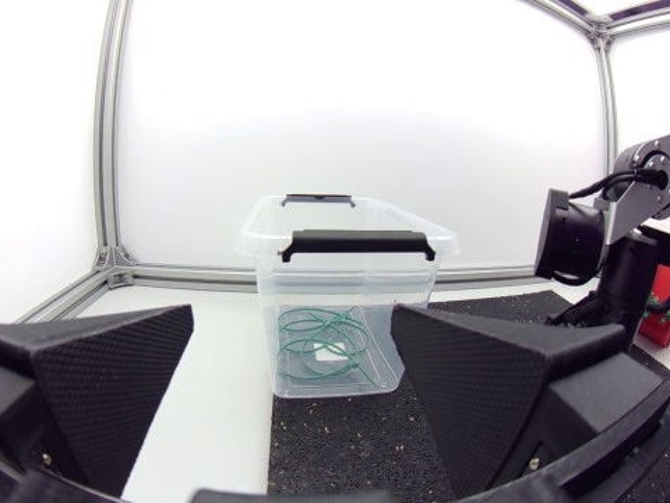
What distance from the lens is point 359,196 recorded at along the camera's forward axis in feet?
2.033

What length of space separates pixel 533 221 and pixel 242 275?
71.0 centimetres

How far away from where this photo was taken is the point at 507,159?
645 mm

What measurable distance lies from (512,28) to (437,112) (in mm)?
364

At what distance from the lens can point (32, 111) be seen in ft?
0.898

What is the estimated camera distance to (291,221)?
49.7 centimetres

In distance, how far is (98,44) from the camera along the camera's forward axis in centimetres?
39.8

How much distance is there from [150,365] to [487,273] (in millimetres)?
716

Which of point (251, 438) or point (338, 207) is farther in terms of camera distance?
point (338, 207)

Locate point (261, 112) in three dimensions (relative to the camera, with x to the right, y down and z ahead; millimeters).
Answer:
(-135, -265, 549)

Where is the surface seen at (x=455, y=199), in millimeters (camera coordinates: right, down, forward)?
(266, -109, 650)

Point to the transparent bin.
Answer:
(338, 280)

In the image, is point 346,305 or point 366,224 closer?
point 346,305

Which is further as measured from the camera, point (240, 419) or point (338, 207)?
point (338, 207)

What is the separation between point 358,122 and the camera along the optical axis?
22.83 inches

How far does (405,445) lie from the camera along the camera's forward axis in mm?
245

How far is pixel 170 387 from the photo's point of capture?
0.301m

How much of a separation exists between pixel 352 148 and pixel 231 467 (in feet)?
1.813
